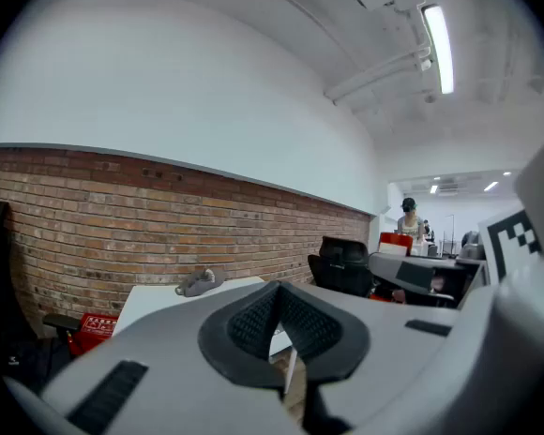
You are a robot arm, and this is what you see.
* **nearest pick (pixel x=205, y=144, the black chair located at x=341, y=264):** pixel x=205, y=144
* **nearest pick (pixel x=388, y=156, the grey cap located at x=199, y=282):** the grey cap located at x=199, y=282
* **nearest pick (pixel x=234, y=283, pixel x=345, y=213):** pixel x=234, y=283
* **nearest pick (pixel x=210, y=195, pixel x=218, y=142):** pixel x=218, y=142
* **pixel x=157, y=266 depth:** 658 millimeters
